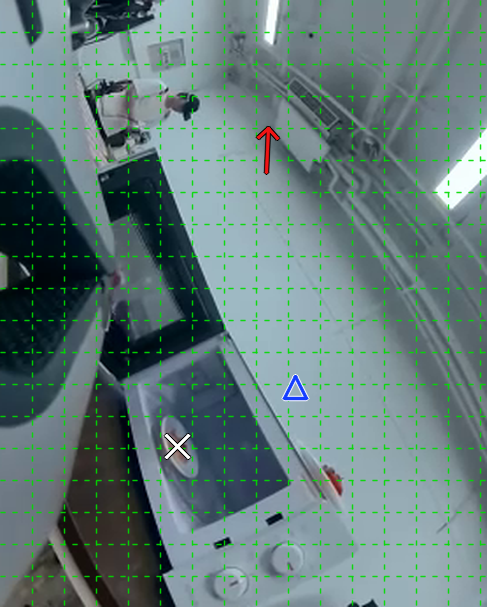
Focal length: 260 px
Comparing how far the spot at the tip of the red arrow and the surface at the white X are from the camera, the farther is the spot at the tip of the red arrow.
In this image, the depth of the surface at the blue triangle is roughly 2.3 metres.
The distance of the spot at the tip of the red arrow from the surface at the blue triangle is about 3.2 metres.
